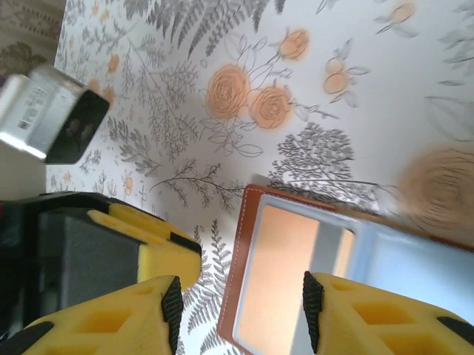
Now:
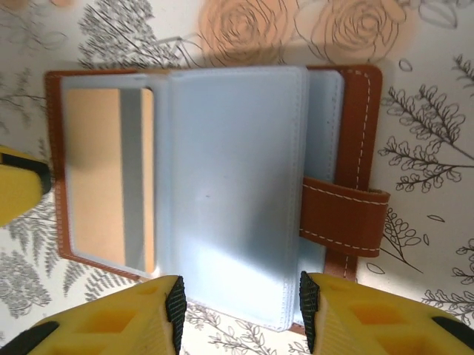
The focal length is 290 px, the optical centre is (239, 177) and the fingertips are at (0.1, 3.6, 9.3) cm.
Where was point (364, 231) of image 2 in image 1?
out of view
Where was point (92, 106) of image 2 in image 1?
[287, 224]
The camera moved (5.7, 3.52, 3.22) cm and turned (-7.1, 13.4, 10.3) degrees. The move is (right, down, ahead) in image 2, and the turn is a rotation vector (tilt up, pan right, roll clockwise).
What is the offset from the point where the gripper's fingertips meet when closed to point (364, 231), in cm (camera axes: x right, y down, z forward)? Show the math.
Same point in image 1: out of view, so can't triangulate
Depth by eye ≈ 9.3 cm
Right of the camera = (x - centre x) × depth / focal length = (364 - 239) × 9.3 / 290 = 4.0 cm
Down from the camera = (y - centre y) × depth / focal length = (231 - 177) × 9.3 / 290 = 1.7 cm
Offset = (right, down, depth) - fingertips = (4.0, 1.7, 9.3) - (0.1, 3.6, 9.3) = (3.9, -1.9, 0.0) cm
Between the fingers? maybe
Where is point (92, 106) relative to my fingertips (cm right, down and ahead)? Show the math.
Same point in image 1: (287, 224)
Lens distortion: small
With the camera's turn undone = (287, 224) rotated by (7.1, -13.4, -10.3) degrees = (223, 184)
Disparity in x = 223 - 92 = 131 px
Pixels from centre = 223 - 239 = -16 px
Depth = (focal length × move right - pixels from centre × move ahead) / disparity = (290 × 5.7 - (-16) × 3.22) / 131 = (1653 - (-51.52)) / 131 = 1704.52 / 131 = 13.0 cm
Right of the camera = (x - centre x) × depth / focal length = (92 - 239) × 13.0 / 290 = -6.6 cm
Down from the camera = (y - centre y) × depth / focal length = (106 - 177) × 13.0 / 290 = -3.2 cm
Offset = (right, down, depth) - fingertips = (-6.6, -3.2, 13.0) - (0.1, 3.6, 9.3) = (-6.7, -6.8, 3.7) cm
Between the fingers? no
